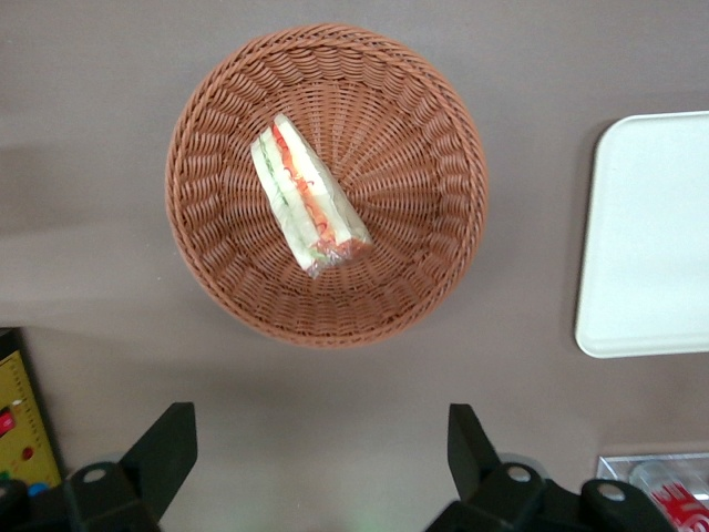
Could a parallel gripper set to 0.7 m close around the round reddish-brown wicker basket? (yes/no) yes
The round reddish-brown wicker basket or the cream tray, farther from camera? cream tray
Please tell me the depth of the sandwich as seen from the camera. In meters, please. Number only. 0.340
